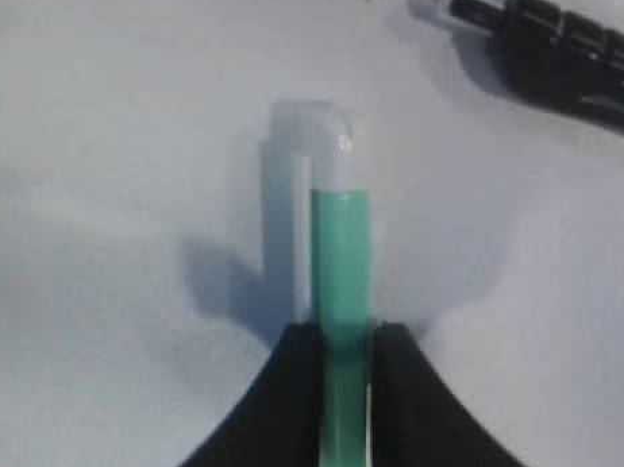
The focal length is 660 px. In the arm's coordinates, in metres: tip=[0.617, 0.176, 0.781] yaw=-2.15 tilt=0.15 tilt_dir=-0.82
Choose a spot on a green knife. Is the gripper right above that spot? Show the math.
Green knife: at (341, 303)
Spot straight below the gripper: (347, 374)
Gap right in the image ≈ -0.001 m
Gap up in the image ≈ 0.014 m
Image right, in the arm's axes = (cos(yaw), sin(yaw)) = (cos(-2.15), sin(-2.15)) = (-0.547, -0.837)
Image up, in the arm's axes = (-sin(yaw), cos(yaw)) = (0.837, -0.547)
Move = gap right · image right + gap up · image up = -0.001 · (-0.547, -0.837) + 0.014 · (0.837, -0.547) = (0.012, -0.007) m
Goal = tip + move = (0.617, 0.176) + (0.012, -0.007) = (0.629, 0.169) m
Distance to move = √(0.012² + (-0.007)²) = 0.014 m
Lined up (within 0.02 m)? 0.014 < 0.02, so yes
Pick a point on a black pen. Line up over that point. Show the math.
Black pen: at (616, 92)
Spot straight below the gripper: (347, 374)
Gap right in the image ≈ 0.045 m
Gap up in the image ≈ 0.051 m
Image right, in the arm's axes = (cos(yaw), sin(yaw)) = (cos(-2.15), sin(-2.15)) = (-0.547, -0.837)
Image up, in the arm's axes = (-sin(yaw), cos(yaw)) = (0.837, -0.547)
Move = gap right · image right + gap up · image up = 0.045 · (-0.547, -0.837) + 0.051 · (0.837, -0.547) = (0.018, -0.066) m
Goal = tip + move = (0.617, 0.176) + (0.018, -0.066) = (0.635, 0.110) m
Distance to move = √(0.018² + (-0.066)²) = 0.068 m
Lined up before the move (within 0.02 m)? 0.068 ≥ 0.02, so no
